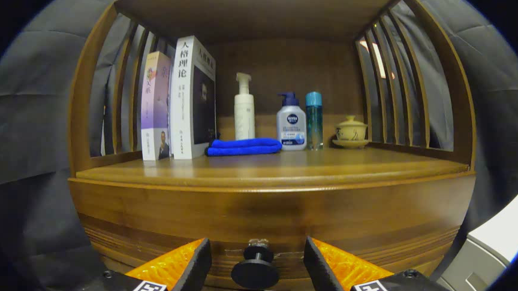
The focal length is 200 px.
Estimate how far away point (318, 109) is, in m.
0.39
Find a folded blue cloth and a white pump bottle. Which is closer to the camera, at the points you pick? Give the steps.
Folded blue cloth: at (244, 146), depth ≈ 34.4 cm
White pump bottle: at (244, 108), depth ≈ 39.0 cm
Depths: 34.4 < 39.0
Closer to the camera: folded blue cloth
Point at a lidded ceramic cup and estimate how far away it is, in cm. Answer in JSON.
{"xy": [351, 131], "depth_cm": 38.9}
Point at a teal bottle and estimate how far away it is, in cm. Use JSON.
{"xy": [314, 119], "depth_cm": 39.7}
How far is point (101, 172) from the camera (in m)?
0.20
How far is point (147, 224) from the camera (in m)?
0.17
